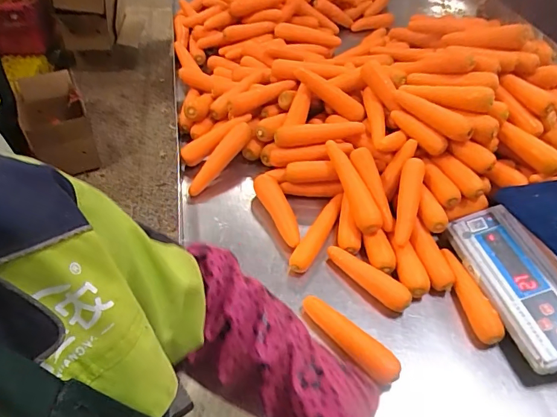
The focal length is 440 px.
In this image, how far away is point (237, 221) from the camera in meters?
0.83

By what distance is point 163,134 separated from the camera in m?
2.16

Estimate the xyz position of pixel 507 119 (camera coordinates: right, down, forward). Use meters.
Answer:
(0.437, -0.170, 0.848)

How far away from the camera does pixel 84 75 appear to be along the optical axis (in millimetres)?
2447

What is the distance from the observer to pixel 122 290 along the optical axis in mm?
244

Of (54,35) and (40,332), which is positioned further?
(54,35)

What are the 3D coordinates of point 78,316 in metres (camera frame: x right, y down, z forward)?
(-0.103, 0.055, 0.228)

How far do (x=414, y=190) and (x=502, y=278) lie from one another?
0.20m

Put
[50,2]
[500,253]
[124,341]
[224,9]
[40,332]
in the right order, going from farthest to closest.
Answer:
[50,2]
[224,9]
[500,253]
[124,341]
[40,332]

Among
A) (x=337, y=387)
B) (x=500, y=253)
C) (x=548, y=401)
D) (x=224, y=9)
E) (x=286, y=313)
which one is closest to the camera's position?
(x=337, y=387)

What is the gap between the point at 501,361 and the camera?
2.165ft

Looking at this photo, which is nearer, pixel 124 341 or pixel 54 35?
pixel 124 341

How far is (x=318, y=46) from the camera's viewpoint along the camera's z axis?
1104mm

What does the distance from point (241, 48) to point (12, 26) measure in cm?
184.7

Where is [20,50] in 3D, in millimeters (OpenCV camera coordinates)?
(-1392, -853, 2403)

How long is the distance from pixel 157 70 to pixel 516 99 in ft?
7.68

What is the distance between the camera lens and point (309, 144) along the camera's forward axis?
0.85 metres

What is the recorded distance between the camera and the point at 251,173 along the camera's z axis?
0.90 m

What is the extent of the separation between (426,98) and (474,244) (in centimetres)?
29.5

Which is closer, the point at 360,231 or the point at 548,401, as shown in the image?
the point at 548,401

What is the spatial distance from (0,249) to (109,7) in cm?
249.1

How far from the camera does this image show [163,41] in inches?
102.15

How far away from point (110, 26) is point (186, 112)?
172.4cm
